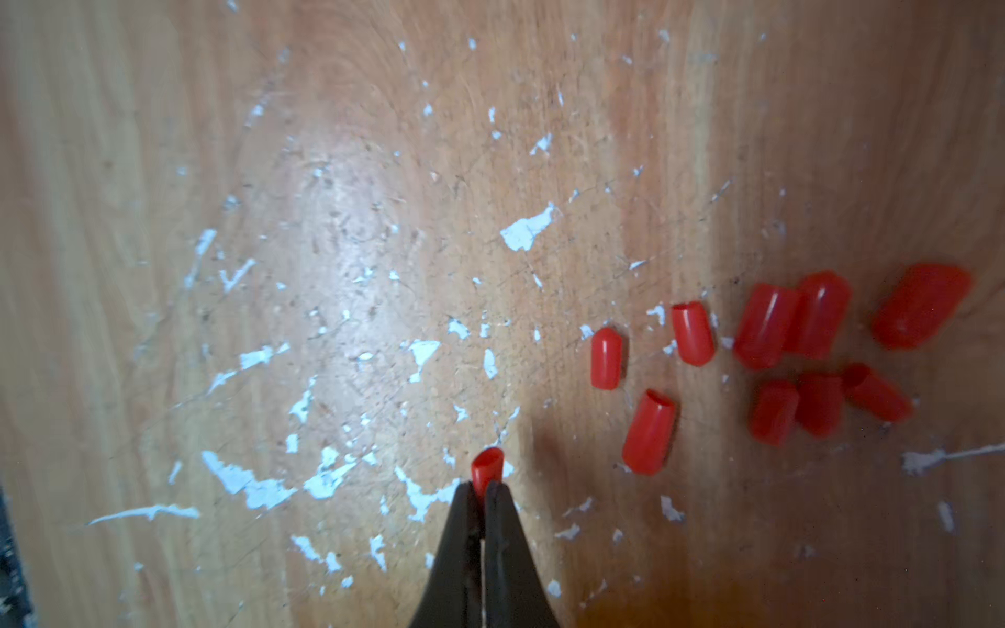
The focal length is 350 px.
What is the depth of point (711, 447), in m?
0.118
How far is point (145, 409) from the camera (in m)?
0.139
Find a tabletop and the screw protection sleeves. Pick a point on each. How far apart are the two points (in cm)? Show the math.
Tabletop: pixel (349, 255), depth ≈ 12.4 cm
Screw protection sleeves: pixel (762, 325), depth ≈ 10.5 cm
Difference across the image ≈ 13.3 cm
Depth difference = 12.4 - 10.5 = 1.9 cm
Total distance = √(difference across the image² + depth difference²) = √(13.3² + 1.9²) = 13.4 cm
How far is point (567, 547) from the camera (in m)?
0.127
